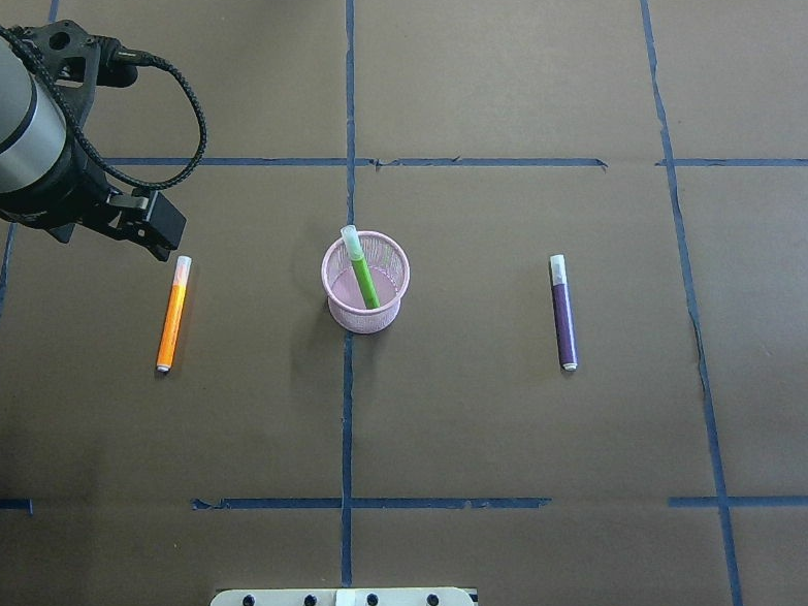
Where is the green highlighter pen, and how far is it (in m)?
(350, 236), 0.754 m
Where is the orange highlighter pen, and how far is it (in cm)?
(182, 270), 84.1 cm
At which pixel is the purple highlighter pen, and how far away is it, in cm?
(564, 319), 81.7 cm
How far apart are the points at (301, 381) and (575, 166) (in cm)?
42.6
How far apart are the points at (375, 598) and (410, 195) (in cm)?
44.7
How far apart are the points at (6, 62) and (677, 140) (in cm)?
78.1
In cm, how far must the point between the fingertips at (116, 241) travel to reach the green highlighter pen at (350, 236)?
23.8
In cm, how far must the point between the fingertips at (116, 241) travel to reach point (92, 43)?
18.9
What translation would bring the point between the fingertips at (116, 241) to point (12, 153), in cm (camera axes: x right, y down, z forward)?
1.1, -4.9, -20.4
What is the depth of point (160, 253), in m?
0.600
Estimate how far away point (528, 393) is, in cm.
79.5
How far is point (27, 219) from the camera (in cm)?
48.9
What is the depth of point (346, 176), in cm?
88.9
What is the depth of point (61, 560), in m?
0.735
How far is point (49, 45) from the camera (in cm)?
49.5
